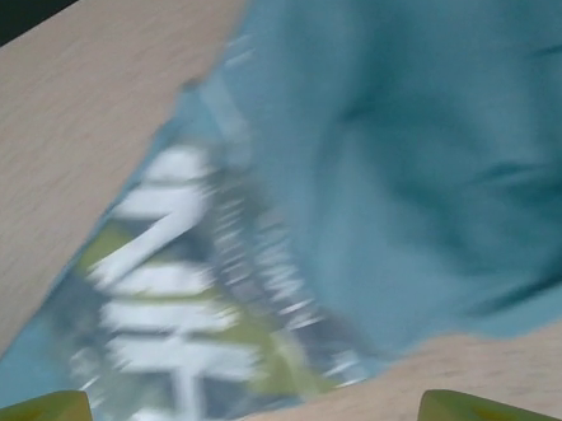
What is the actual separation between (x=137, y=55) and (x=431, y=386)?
0.345 m

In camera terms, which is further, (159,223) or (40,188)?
(40,188)

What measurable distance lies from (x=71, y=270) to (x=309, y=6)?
0.243 m

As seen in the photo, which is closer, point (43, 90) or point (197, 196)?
point (197, 196)

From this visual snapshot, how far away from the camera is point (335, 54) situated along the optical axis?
10.37 inches

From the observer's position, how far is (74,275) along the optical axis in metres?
0.353

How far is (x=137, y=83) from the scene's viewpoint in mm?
418

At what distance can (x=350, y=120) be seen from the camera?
10.00 inches

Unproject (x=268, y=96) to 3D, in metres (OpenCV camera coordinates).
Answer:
(-0.007, -0.062, 0.272)

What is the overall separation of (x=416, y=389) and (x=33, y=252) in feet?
1.089

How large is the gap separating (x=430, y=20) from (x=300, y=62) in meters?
0.070

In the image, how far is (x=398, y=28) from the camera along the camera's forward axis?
26.8 centimetres

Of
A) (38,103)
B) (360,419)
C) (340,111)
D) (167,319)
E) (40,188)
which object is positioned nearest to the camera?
(340,111)

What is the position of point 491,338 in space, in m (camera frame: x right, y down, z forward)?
(0.110, 0.068, 0.267)

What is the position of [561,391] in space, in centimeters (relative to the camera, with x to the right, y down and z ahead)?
(13.7, 8.9, 24.8)

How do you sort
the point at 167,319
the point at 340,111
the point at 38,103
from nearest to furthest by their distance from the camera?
the point at 340,111
the point at 167,319
the point at 38,103

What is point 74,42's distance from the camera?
467 mm

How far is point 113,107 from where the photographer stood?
423mm

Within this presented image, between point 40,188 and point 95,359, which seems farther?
point 40,188

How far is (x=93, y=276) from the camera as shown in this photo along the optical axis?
346 millimetres

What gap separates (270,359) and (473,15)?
212mm

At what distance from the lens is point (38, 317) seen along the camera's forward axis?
35.6 cm

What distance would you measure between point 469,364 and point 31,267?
353 millimetres
